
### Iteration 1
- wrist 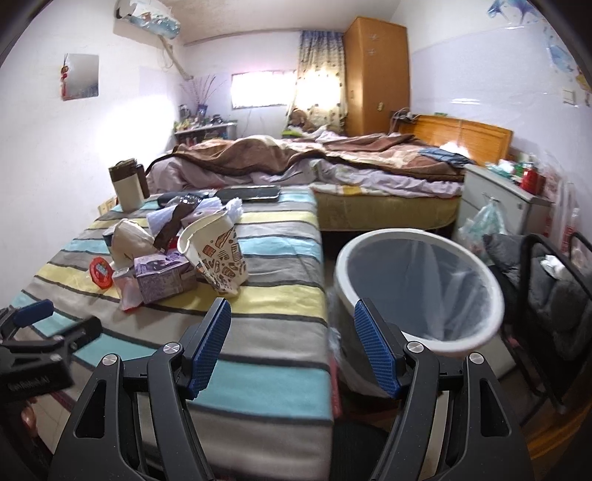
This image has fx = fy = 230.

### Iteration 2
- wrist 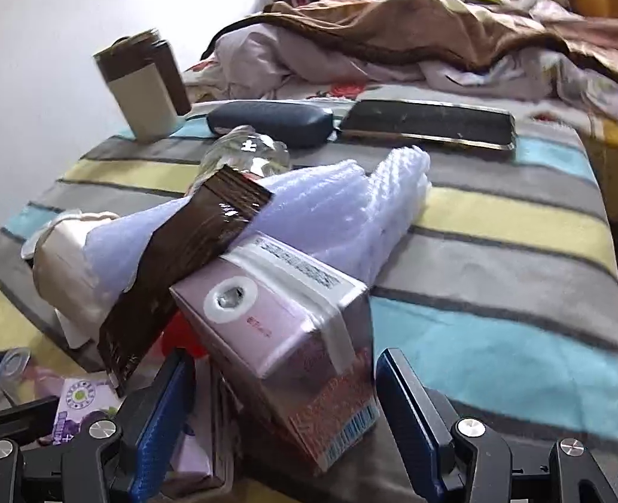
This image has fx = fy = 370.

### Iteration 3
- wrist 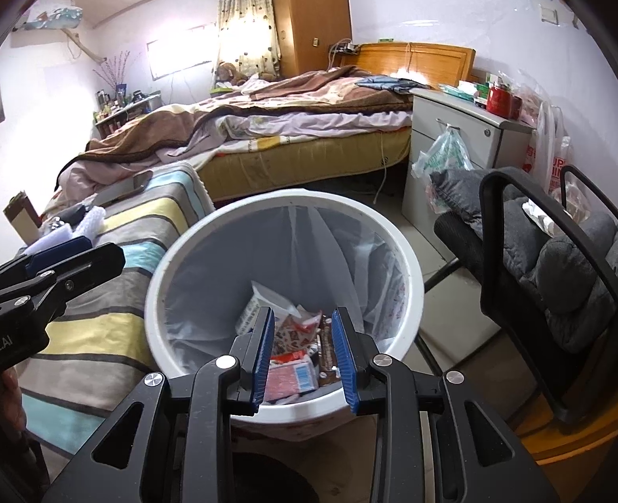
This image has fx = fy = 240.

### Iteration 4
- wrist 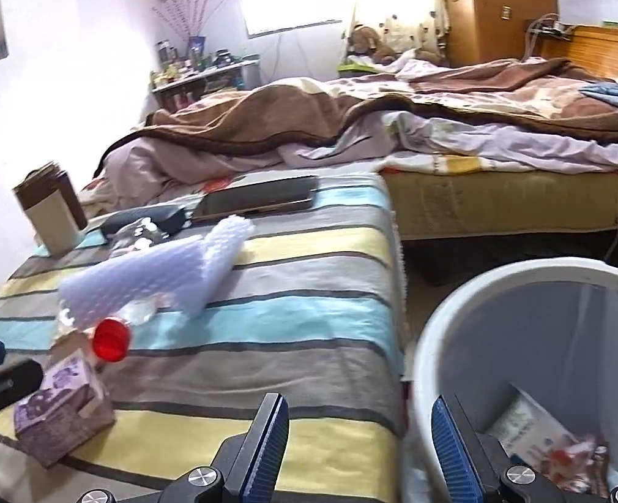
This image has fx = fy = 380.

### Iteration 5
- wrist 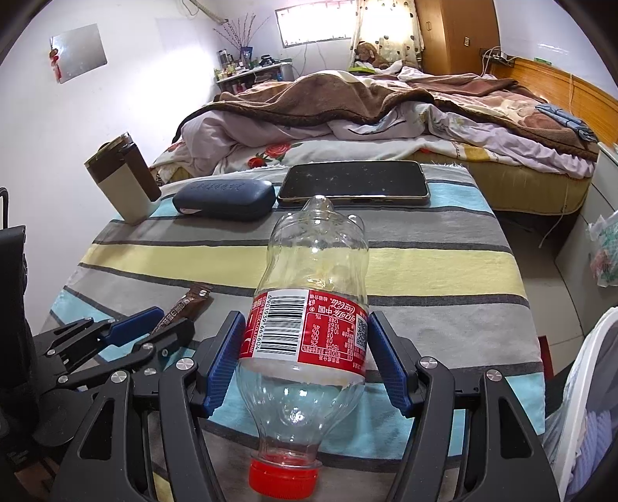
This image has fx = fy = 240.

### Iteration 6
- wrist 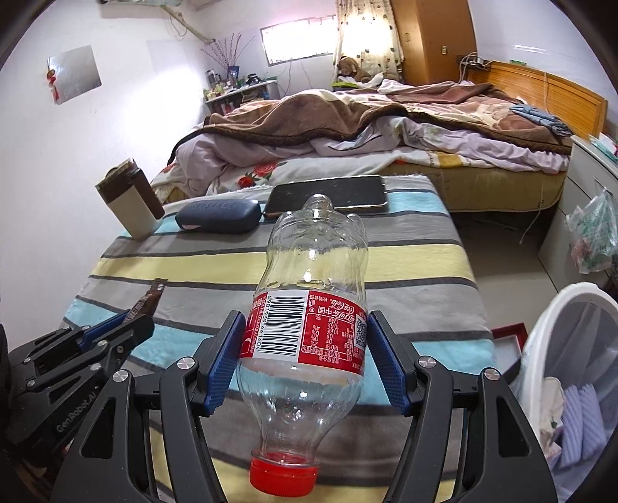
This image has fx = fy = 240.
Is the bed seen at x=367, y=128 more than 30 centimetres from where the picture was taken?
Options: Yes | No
Yes
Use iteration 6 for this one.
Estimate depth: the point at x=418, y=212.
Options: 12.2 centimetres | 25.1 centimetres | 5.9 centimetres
25.1 centimetres
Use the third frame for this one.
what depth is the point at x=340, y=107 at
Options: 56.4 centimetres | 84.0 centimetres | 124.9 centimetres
84.0 centimetres
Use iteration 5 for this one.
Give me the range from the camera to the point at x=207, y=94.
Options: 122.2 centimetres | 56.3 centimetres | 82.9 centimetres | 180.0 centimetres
180.0 centimetres
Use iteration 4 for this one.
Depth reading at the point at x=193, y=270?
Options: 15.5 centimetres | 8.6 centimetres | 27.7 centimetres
27.7 centimetres
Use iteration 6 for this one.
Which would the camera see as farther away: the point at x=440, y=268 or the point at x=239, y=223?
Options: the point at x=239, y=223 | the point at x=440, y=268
the point at x=239, y=223
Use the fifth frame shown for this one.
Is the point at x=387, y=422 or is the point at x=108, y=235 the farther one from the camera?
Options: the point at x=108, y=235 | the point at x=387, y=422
the point at x=108, y=235
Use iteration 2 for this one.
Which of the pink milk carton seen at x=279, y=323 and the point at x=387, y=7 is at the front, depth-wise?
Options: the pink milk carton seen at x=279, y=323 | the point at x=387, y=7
the pink milk carton seen at x=279, y=323
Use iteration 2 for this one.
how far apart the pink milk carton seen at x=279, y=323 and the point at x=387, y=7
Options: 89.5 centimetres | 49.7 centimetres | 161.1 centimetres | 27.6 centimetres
89.5 centimetres
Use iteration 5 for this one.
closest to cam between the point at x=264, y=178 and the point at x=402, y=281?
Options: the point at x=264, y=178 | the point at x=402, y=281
the point at x=402, y=281
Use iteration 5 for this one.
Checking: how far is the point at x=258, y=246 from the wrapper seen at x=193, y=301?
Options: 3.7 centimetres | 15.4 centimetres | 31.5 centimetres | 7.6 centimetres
7.6 centimetres
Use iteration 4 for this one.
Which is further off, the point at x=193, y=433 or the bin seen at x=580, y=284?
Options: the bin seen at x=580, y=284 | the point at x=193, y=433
the bin seen at x=580, y=284
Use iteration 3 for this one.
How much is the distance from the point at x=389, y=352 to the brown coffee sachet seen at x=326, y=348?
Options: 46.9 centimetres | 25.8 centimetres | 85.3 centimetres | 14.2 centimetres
14.2 centimetres
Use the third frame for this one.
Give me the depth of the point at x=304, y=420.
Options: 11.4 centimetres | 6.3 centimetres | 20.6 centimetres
11.4 centimetres
